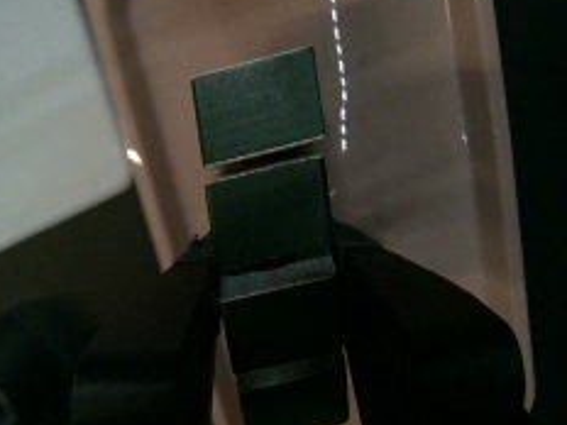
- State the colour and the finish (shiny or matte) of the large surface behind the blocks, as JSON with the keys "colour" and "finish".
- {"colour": "pinkish beige", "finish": "shiny"}
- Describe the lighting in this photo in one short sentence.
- The photo is dimly lit, with much of the scene in deep shadow.
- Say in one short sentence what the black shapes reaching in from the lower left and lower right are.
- They appear to be the black fingers of the gripper.
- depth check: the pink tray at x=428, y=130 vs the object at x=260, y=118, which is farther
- The pink tray
